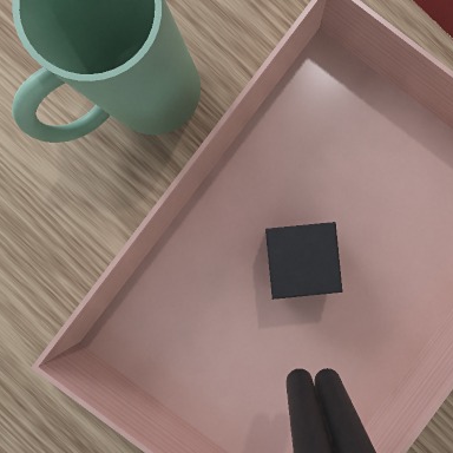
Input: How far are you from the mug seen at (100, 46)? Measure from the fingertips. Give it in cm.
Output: It measures 23.3 cm.
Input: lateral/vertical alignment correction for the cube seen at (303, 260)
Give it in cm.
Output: 0.0 cm left and 5.2 cm up should do it.
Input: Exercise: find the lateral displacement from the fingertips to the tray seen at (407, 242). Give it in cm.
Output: I'd say 7.7 cm right.
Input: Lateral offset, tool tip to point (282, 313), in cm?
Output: About 1.1 cm left, I think.
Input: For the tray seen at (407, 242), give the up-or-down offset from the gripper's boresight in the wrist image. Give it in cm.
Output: Offset is 6.1 cm up.
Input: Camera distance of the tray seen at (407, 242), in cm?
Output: It's about 24.1 cm away.
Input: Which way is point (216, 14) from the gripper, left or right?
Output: Left, no doubt.
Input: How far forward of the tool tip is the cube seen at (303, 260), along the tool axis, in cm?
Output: Something like 4.1 cm.
